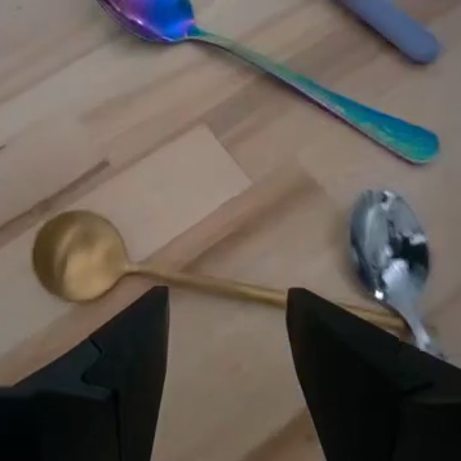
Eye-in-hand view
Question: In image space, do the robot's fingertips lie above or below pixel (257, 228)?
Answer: below

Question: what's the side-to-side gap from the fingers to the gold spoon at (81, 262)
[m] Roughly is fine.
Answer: 0.06 m left

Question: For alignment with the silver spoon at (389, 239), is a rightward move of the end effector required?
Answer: yes

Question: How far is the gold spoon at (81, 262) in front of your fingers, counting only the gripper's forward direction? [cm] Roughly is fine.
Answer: roughly 8 cm

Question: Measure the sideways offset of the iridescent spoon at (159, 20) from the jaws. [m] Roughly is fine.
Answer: 0.03 m left

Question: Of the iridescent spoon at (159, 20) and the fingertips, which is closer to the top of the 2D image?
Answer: the iridescent spoon at (159, 20)

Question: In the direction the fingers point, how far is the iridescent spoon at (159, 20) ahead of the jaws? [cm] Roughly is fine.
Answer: roughly 14 cm

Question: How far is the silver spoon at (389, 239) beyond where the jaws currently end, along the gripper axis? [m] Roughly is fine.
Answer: roughly 0.07 m

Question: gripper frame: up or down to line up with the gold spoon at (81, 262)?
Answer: down

